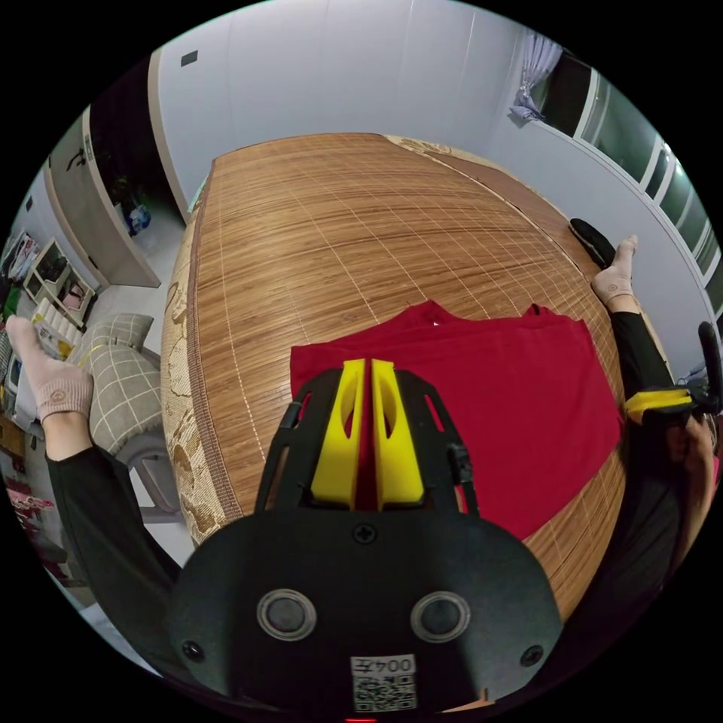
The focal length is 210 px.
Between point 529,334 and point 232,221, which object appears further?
point 232,221

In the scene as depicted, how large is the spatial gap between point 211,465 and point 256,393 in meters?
0.074

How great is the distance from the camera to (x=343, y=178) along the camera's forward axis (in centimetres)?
37.2

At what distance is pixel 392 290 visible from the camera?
9.12 inches

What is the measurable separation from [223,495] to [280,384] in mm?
106

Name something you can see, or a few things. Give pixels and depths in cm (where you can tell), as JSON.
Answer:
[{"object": "red short sleeve", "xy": [482, 407], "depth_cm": 18.9}, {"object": "woven bamboo mat", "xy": [339, 241], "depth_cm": 26.0}, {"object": "checked cushion", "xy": [120, 361]}]

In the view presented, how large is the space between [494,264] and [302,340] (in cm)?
32.4

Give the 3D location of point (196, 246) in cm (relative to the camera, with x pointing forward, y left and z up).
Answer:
(23.9, 26.6, 19.1)

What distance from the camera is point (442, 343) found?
0.691ft

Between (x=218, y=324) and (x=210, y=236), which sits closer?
(x=218, y=324)

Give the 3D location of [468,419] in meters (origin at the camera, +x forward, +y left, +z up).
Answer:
(0.183, -0.098, -0.049)

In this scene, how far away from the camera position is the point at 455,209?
35.7cm

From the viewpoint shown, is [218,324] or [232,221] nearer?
[218,324]

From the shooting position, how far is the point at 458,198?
39.3cm

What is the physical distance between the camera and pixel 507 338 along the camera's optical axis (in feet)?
0.743

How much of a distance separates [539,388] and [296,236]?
378mm

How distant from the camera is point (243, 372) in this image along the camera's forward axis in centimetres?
17.2

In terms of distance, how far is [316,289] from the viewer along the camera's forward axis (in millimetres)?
220
